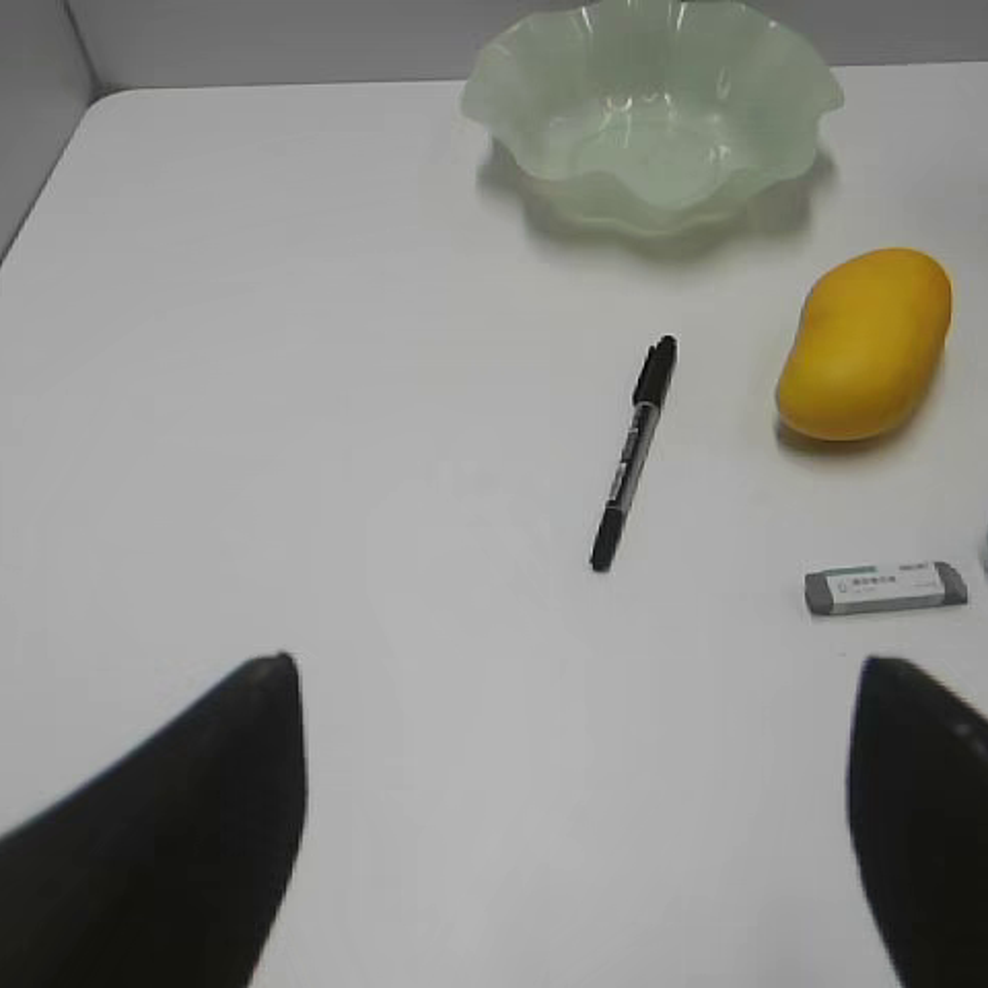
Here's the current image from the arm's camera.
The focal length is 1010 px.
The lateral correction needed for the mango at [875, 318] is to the right.
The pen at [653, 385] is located 0.382 metres from the end effector's fingertips.
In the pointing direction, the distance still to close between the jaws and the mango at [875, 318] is 0.339 metres.
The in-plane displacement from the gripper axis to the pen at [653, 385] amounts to 0.042 metres to the right and 0.066 metres down.
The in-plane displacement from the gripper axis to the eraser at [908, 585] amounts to 0.140 metres to the right and 0.122 metres down.
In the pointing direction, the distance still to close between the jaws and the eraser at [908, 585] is 0.274 metres.
